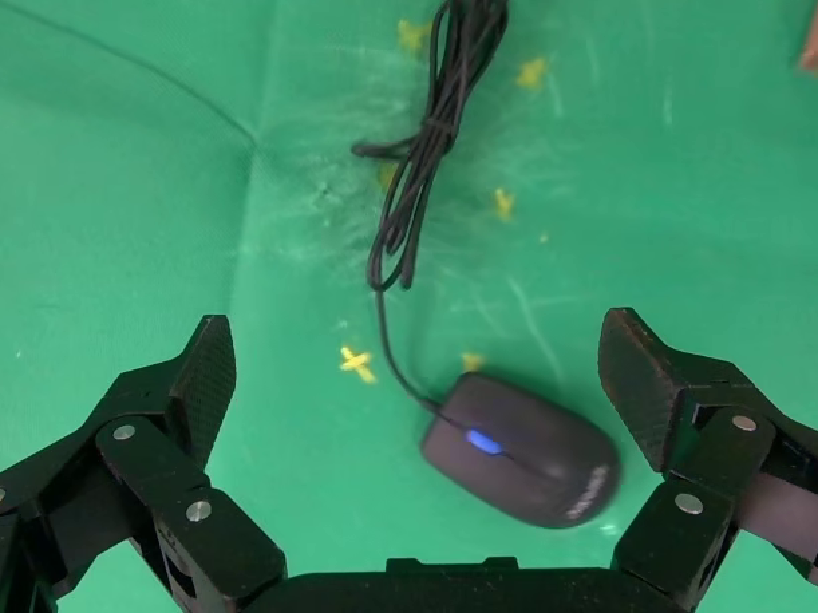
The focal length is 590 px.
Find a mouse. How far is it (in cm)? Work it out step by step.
Position in the image: (524, 449)
Endpoints: (497, 508), (551, 401)
Size in pixels = √((551 − 497)² + (508 − 401)²) = 120 px
Actual size ≈ 6.2 cm
Depth = focal length × actual size / size in pixels = 590 × 6.2 / 120 = 30.5 cm
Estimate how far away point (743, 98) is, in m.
0.278
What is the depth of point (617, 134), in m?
0.270
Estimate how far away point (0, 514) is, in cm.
8.4
